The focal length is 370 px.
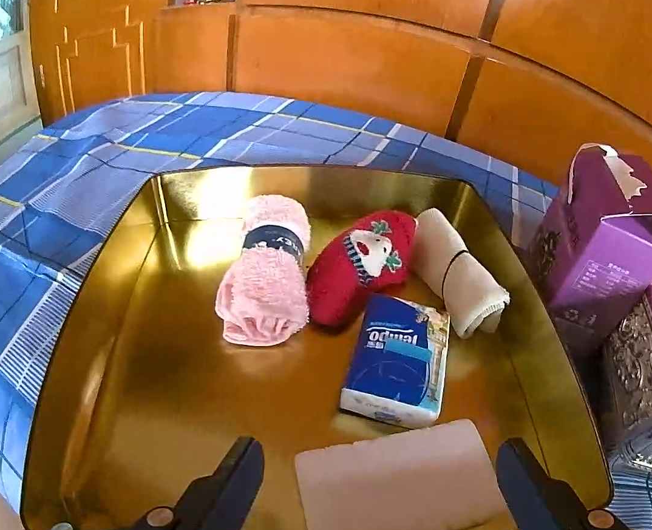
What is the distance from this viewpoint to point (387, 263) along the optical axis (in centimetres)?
25.6

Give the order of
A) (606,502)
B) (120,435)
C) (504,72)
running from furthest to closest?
(504,72)
(120,435)
(606,502)

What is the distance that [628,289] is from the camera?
180 millimetres

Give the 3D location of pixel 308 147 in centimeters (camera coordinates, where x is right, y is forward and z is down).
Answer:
(-2.3, 42.6, -13.9)

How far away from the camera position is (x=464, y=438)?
0.533 ft

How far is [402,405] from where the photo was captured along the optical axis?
0.573 ft

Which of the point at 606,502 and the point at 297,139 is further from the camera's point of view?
the point at 297,139

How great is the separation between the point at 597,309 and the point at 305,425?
0.662ft

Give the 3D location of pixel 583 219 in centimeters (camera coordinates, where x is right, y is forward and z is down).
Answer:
(15.4, 19.0, -3.6)

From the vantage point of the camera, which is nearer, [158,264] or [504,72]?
[158,264]

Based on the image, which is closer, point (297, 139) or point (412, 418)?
point (412, 418)

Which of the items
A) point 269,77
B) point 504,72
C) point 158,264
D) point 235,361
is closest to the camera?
point 235,361

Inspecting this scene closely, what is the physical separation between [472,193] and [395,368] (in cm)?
18.0

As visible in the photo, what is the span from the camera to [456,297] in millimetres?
231

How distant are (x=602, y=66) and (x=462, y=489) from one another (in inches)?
20.76

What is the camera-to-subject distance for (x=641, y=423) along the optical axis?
0.143 metres

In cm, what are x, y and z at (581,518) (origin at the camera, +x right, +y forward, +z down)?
(5.6, 5.3, 5.4)

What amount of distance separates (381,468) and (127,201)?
0.341 m

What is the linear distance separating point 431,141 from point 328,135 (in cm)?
13.9

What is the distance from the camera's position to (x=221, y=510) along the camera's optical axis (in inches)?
2.89

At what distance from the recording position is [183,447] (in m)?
0.175

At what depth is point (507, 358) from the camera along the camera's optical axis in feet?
0.737

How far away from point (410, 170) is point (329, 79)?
24.1 cm
